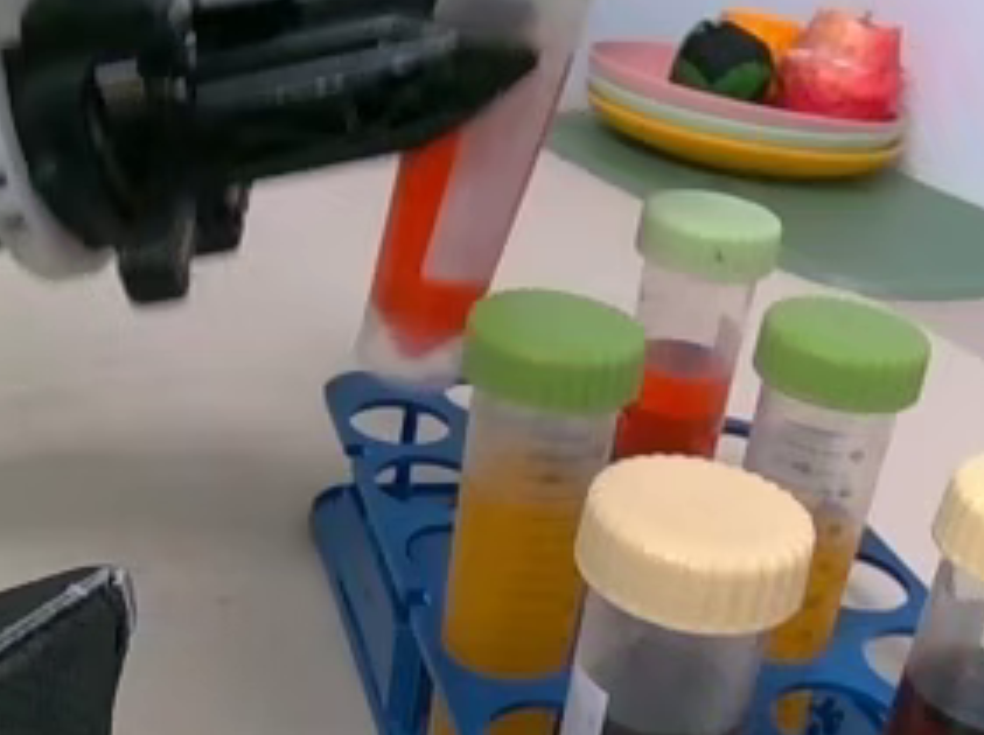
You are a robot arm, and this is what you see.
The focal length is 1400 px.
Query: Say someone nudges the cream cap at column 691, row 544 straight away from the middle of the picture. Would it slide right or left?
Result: right
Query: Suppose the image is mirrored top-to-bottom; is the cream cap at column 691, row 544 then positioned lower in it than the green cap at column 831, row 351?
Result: no
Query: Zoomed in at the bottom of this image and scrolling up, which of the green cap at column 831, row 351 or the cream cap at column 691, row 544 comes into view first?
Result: the cream cap
